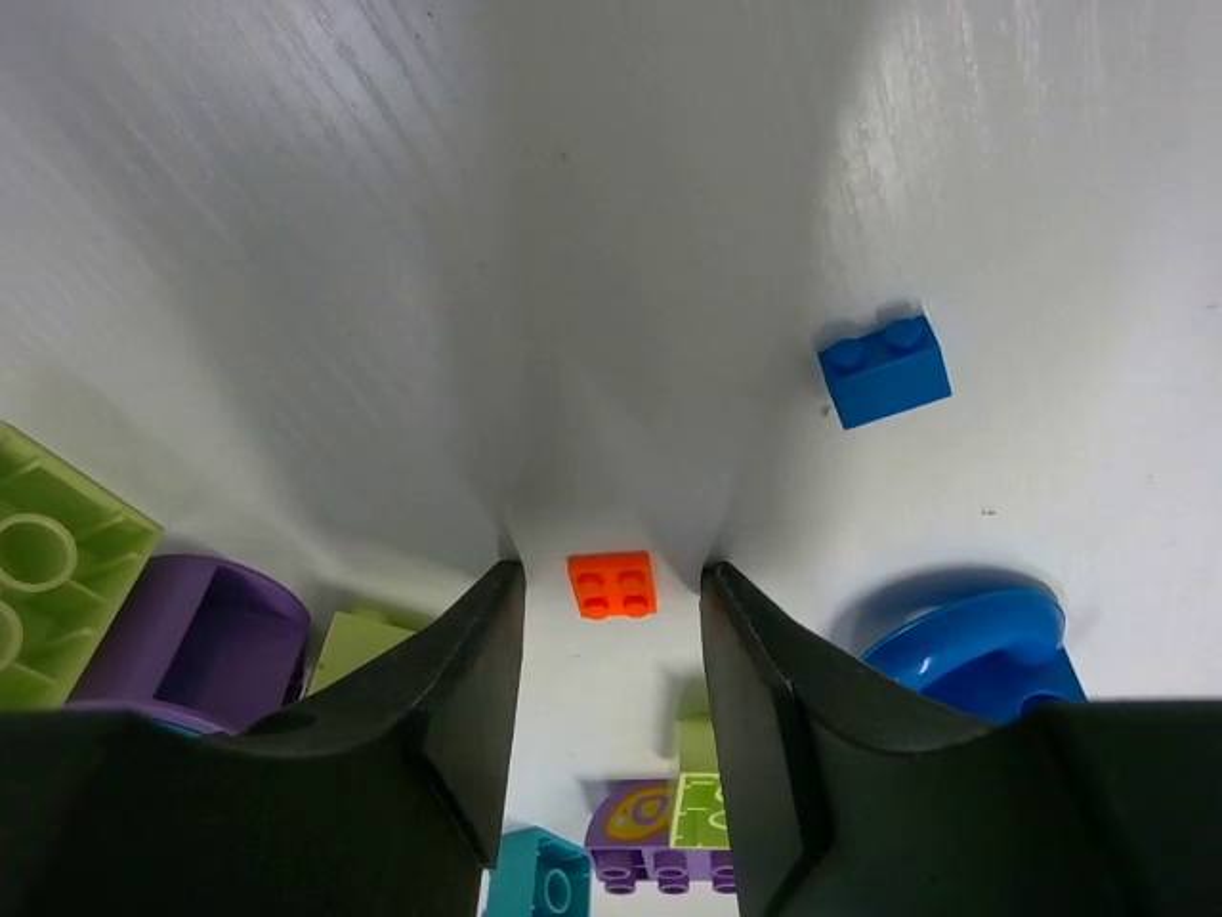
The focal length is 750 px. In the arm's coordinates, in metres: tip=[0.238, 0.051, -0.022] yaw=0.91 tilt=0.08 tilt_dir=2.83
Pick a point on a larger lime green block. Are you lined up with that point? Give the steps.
Larger lime green block: pixel (73, 543)
Where the gripper would land: (610, 576)
Error right in the image ≈ -0.092 m
Error up in the image ≈ 0.021 m
Image right, in the arm's axes = (cos(yaw), sin(yaw)) = (cos(0.91), sin(0.91)) = (0.614, 0.790)
Image up, in the arm's axes = (-sin(yaw), cos(yaw)) = (-0.790, 0.614)
Move = error right · image right + error up · image up = -0.092 · (0.614, 0.790) + 0.021 · (-0.790, 0.614) = (-0.073, -0.060) m
Target = tip + move = (0.238, 0.051) + (-0.073, -0.060) = (0.165, -0.009) m
Distance to move = √((-0.073)² + (-0.060)²) = 0.094 m
Lined up (within 0.02 m)? 0.094 ≥ 0.02, so no
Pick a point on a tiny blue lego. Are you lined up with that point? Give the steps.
Tiny blue lego: pixel (884, 373)
Where the gripper would land: (610, 576)
Error right in the image ≈ 0.038 m
Error up in the image ≈ 0.056 m
Image right, in the arm's axes = (cos(yaw), sin(yaw)) = (cos(0.91), sin(0.91)) = (0.614, 0.790)
Image up, in the arm's axes = (-sin(yaw), cos(yaw)) = (-0.790, 0.614)
Move = error right · image right + error up · image up = 0.038 · (0.614, 0.790) + 0.056 · (-0.790, 0.614) = (-0.021, 0.064) m
Target = tip + move = (0.238, 0.051) + (-0.021, 0.064) = (0.217, 0.115) m
Distance to move = √((-0.021)² + 0.064²) = 0.067 m
Lined up (within 0.02 m)? 0.067 ≥ 0.02, so no
